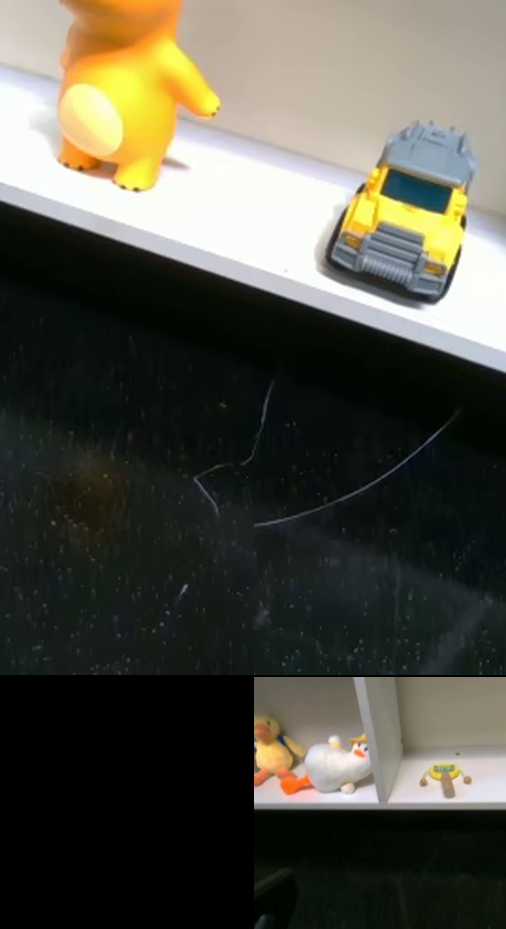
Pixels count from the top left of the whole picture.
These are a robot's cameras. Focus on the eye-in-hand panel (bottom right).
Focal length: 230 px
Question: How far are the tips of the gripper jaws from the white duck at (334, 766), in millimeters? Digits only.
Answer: 284

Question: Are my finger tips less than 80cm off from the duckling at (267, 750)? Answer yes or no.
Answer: yes

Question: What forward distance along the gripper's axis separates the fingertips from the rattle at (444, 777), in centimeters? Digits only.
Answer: 27.2

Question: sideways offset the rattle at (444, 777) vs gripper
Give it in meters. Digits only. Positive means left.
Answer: -0.057

